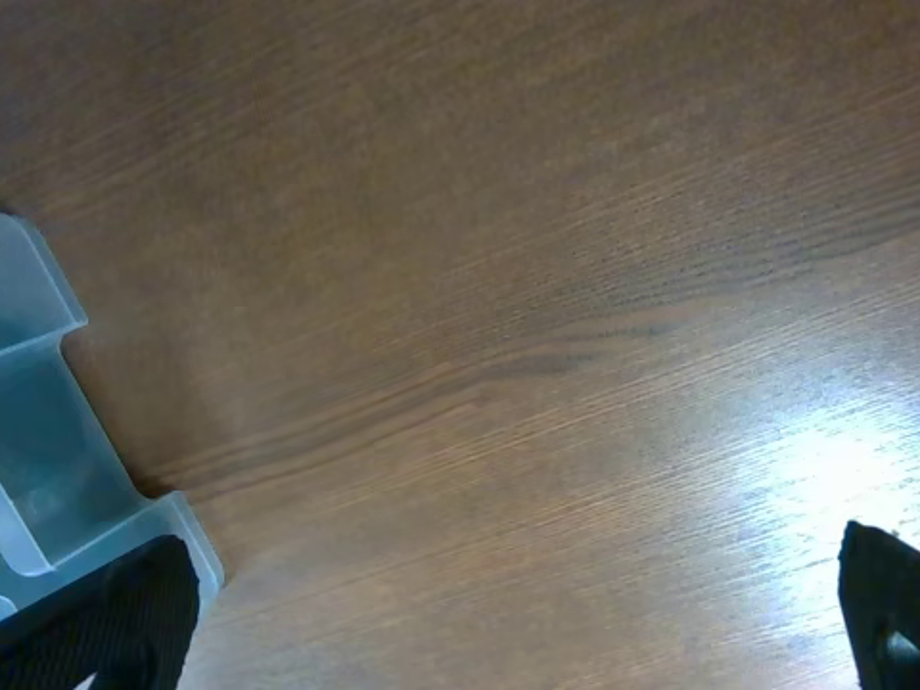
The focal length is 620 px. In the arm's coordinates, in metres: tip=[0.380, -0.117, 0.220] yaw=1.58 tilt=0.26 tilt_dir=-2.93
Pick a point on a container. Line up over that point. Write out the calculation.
Container: at (22, 506)
Spot straight below the gripper: (517, 334)
Error right in the image ≈ -0.208 m
Error up in the image ≈ -0.064 m
Image right, in the arm's axes = (cos(yaw), sin(yaw)) = (cos(1.58), sin(1.58)) = (-0.009, 1.000)
Image up, in the arm's axes = (-sin(yaw), cos(yaw)) = (-1.000, -0.009)
Move = error right × image right + error up × image up = -0.208 × (-0.009, 1.000) + (-0.064) × (-1.000, -0.009) = (0.066, -0.207) m
Goal = tip + move = (0.380, -0.117) + (0.066, -0.207) = (0.446, -0.324) m
Distance to move = √(0.066² + (-0.207)²) = 0.217 m
Lined up already (within 0.02 m)? 0.217 ≥ 0.02, so no
